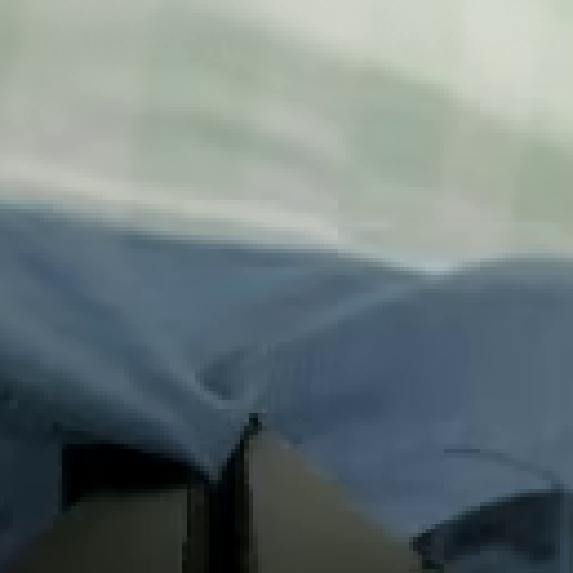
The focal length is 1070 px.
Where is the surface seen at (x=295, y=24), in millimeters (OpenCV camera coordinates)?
(3, -81, 330)

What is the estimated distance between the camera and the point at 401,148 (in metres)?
0.357

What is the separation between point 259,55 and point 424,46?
6.6cm

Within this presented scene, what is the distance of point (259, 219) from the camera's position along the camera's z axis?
1.074ft

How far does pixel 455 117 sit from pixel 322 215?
0.213ft

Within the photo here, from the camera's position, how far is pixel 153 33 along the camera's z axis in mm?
302

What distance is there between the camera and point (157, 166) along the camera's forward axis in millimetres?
306

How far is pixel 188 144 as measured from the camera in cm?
31.2

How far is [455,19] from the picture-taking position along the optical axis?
366 millimetres

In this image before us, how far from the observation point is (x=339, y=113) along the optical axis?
13.45 inches

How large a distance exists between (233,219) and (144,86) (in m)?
0.048

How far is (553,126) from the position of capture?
0.396 metres

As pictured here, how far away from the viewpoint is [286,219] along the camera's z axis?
333 millimetres

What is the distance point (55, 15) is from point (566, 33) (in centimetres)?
20.0

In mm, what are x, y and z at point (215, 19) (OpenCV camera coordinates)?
(-21, -79, 314)

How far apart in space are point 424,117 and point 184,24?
9.5 centimetres

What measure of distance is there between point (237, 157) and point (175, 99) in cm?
2.7

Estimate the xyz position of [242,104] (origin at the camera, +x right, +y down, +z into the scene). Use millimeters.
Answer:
(-13, -55, 321)

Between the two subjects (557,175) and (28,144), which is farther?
(557,175)
